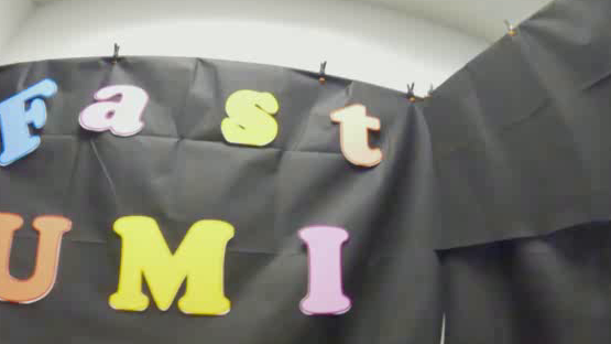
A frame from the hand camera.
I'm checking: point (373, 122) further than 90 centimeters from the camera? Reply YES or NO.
YES

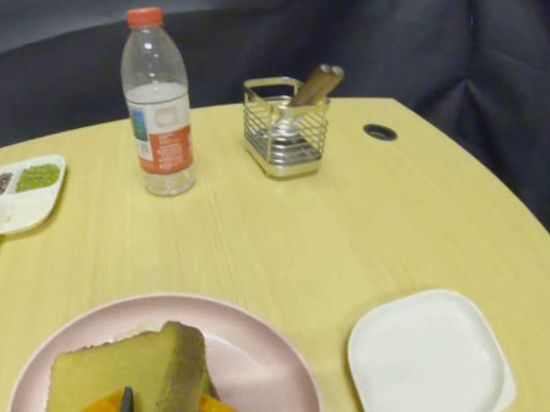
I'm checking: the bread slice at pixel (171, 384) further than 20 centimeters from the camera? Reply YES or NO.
NO

